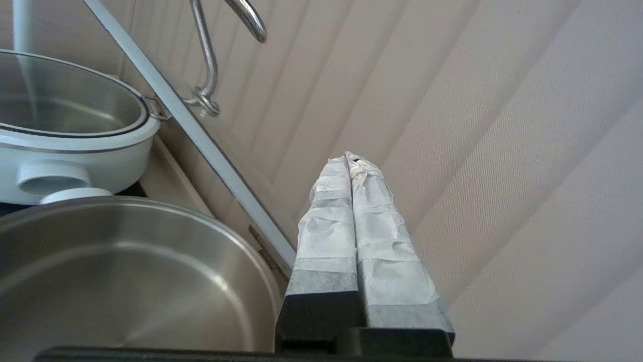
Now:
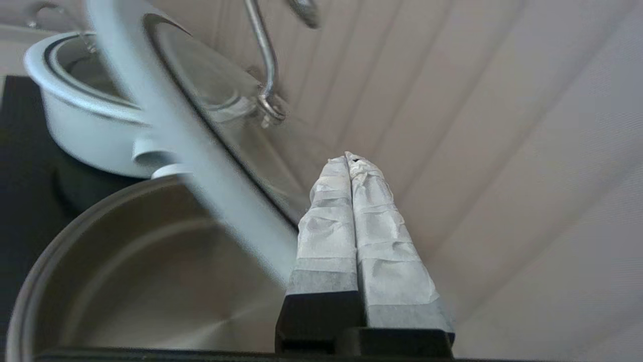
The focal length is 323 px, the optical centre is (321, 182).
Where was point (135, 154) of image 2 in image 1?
[20, 180]
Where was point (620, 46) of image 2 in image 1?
[427, 99]
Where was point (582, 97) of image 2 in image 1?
[410, 134]
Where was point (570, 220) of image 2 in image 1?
[409, 227]
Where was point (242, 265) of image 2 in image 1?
[141, 287]
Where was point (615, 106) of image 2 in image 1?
[428, 141]
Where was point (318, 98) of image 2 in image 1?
[223, 127]
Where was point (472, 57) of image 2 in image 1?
[341, 99]
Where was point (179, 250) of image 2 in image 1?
[69, 276]
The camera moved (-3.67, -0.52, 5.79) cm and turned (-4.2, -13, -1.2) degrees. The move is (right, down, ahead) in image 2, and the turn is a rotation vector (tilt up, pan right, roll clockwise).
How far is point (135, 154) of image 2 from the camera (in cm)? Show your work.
Match in image 1: (20, 180)
Lens distortion: small
With the camera's turn undone = (20, 180) rotated by (4.2, 13, 1.2) degrees = (134, 154)
Shift in x = 134 - 135 = -1 px, too small to triangulate
Depth by eye ~ 43.2 cm
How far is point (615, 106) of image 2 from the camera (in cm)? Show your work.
Match in image 1: (428, 141)
Lens distortion: too large to triangulate
Depth by eye ~ 23.5 cm
